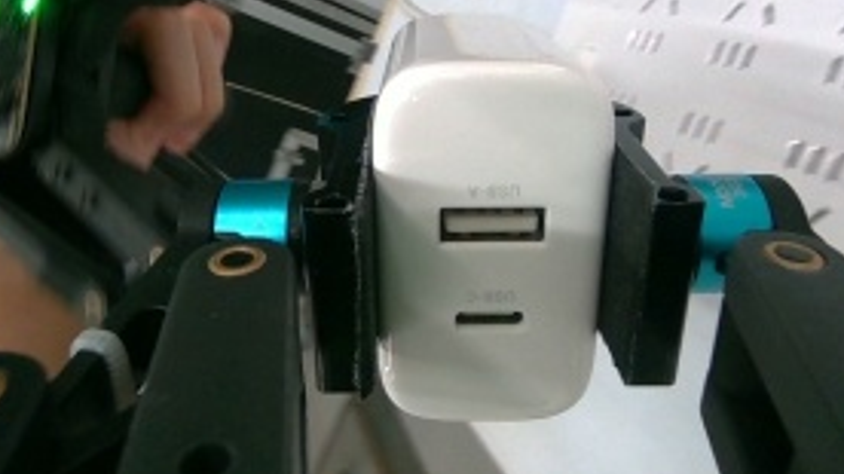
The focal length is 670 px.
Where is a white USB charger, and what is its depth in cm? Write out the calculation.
Pixel: (493, 139)
Edges: (380, 218), (603, 218)
Size in the image = 603 - 380 = 223 px
True size ≈ 3.1 cm
Depth = focal length * true size / size in the image = 670 * 3.1 / 223 = 9.3 cm
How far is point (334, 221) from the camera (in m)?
0.081
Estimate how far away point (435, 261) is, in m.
0.093
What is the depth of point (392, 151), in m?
0.089
